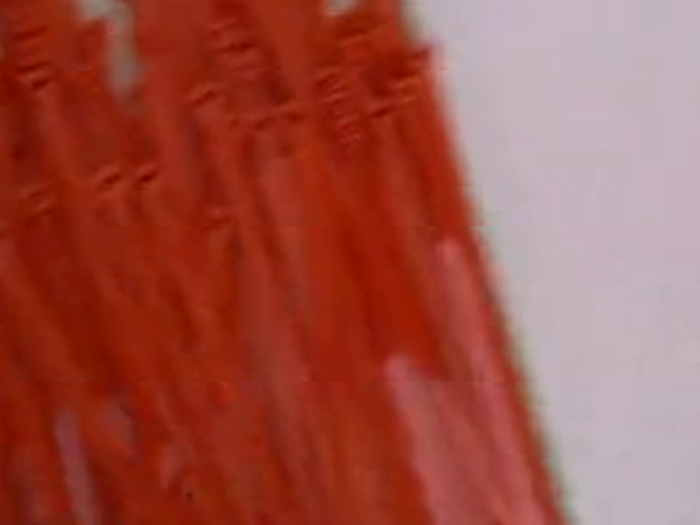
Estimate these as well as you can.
(1) Please tell me the depth of the spot at (193, 10) as seen from the camera.
Solution: 29.0 cm
(2) Please tell me the depth of the spot at (516, 66) as seen from the camera.
Solution: 31.8 cm
(3) Please tell me the depth of the spot at (667, 253) as seen from the camera.
Solution: 30.8 cm
(4) Please tell me the depth of the spot at (91, 130) as seen from the camera.
Solution: 27.3 cm
(5) Please tell me the depth of the spot at (309, 426) as seen from the camera.
Solution: 26.2 cm
(6) Please tell me the depth of the spot at (127, 351) as seen from the camera.
Solution: 25.6 cm
(7) how far away is the spot at (565, 120) from the camera in this shot
Solution: 31.5 cm
